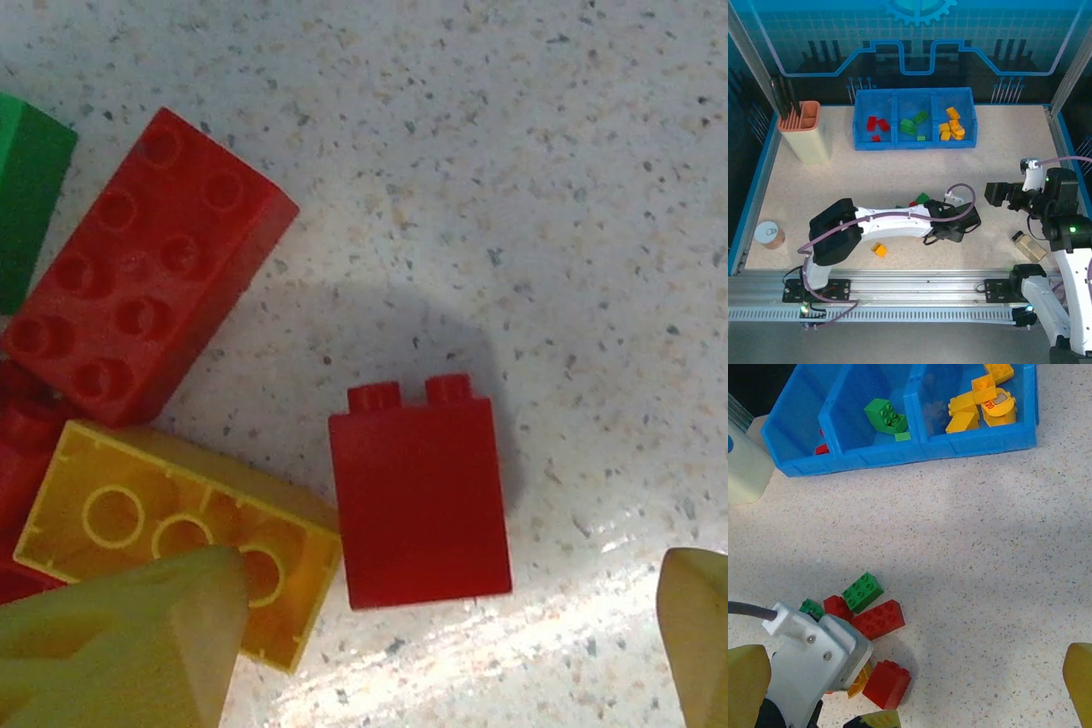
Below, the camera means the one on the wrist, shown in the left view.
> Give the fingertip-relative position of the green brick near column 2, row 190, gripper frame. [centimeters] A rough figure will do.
10 centimeters left, then 5 centimeters up, then 6 centimeters forward
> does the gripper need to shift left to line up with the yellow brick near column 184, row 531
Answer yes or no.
Yes
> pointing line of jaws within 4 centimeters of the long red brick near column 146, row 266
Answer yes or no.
No
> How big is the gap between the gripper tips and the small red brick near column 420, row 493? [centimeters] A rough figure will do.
Around 2 centimeters
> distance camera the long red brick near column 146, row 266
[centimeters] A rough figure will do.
Around 13 centimeters
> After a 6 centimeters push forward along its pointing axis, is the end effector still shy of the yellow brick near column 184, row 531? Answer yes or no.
No
